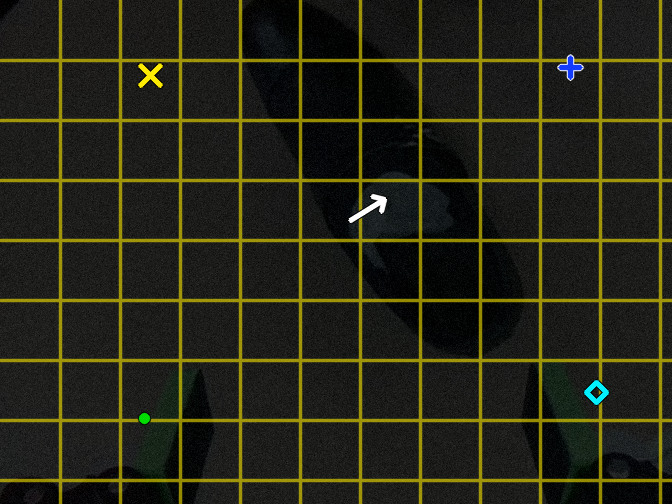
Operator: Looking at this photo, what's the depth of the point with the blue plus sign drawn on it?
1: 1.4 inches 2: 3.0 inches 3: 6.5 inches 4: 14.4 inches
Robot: 4
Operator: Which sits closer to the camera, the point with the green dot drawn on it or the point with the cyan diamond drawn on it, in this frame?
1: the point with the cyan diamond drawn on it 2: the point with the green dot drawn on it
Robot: 1
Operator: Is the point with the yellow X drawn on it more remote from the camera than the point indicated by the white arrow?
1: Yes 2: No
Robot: 1
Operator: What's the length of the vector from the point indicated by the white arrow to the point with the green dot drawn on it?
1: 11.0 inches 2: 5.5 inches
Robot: 1
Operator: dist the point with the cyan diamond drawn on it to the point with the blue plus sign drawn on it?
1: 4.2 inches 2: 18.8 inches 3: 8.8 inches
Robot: 3
